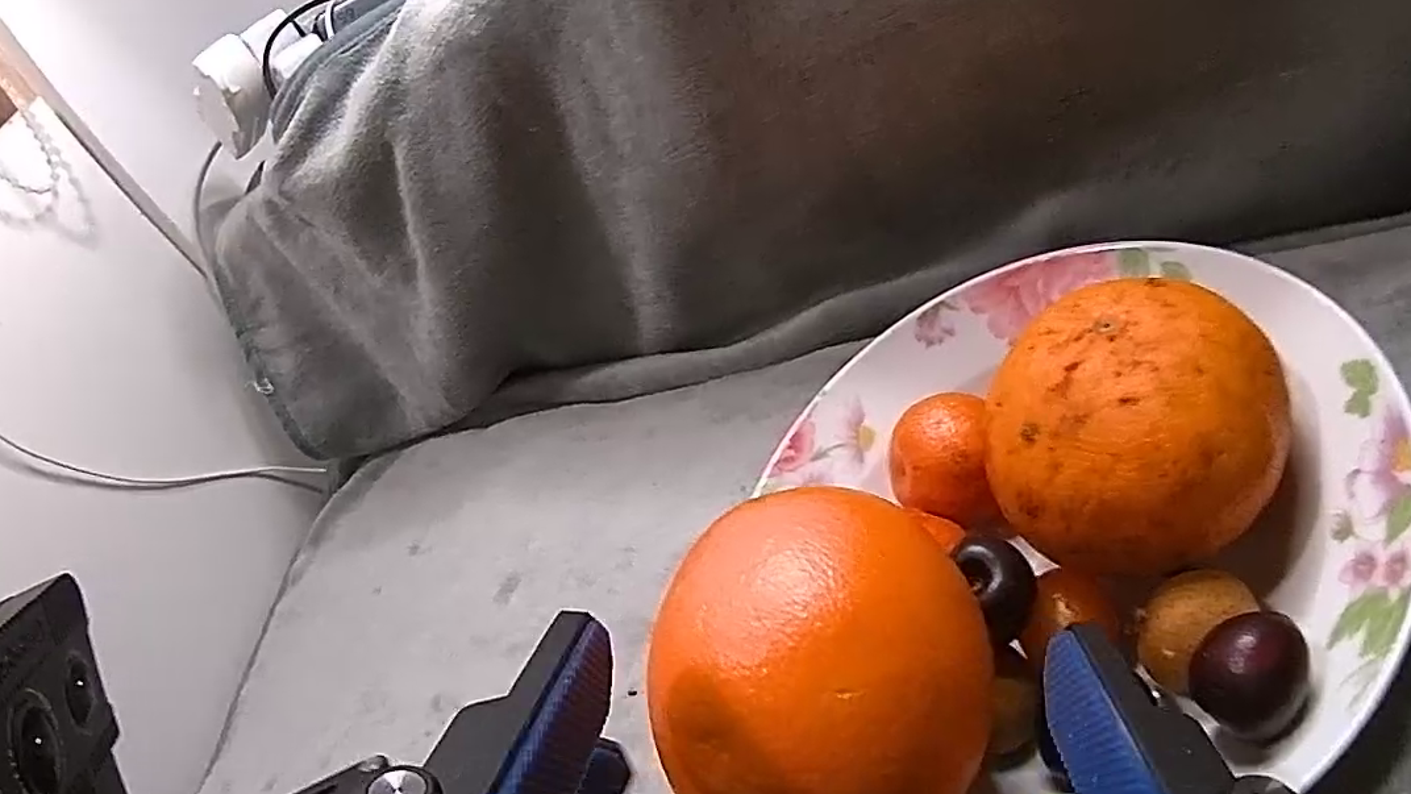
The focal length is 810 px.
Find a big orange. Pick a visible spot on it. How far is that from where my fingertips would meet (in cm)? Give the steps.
Where the fingertips would meet: pixel (828, 646), depth ≈ 12.9 cm
Big orange: pixel (819, 652), depth ≈ 12.3 cm
Ahead = object depth − fingertip depth = 12.3 − 12.9 = -0.6 cm
Right of the fingertips ≈ -0.1 cm
Down from the fingertips ≈ -0.1 cm
Straight-line distance = √(ahead² + right² + down²) = √((-0.6)² + (-0.1)² + (-0.1)²) = 0.6 cm
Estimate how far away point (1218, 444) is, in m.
0.143
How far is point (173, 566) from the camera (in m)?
0.411
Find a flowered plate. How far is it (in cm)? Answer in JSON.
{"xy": [1339, 551], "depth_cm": 14.6}
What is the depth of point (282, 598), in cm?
46.5
